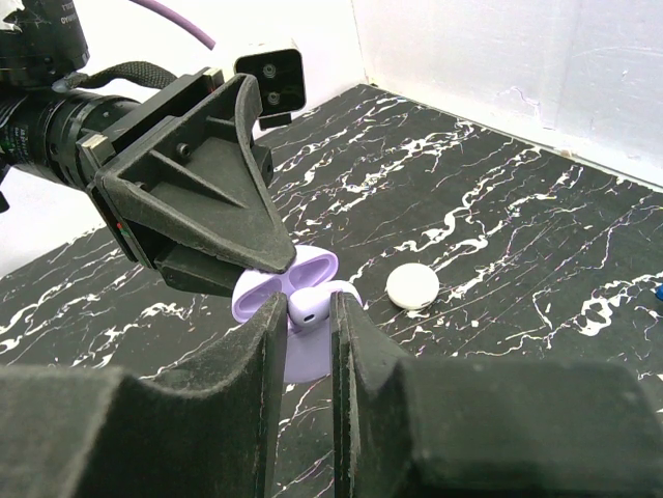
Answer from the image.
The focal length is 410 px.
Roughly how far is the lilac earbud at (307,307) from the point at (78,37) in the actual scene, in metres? 0.187
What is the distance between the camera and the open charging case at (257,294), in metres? 0.159
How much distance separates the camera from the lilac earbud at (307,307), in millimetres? 151
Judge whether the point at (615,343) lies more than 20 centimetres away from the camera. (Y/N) Y.
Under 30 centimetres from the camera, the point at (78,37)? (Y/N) Y.
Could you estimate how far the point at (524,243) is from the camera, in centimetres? 41.4
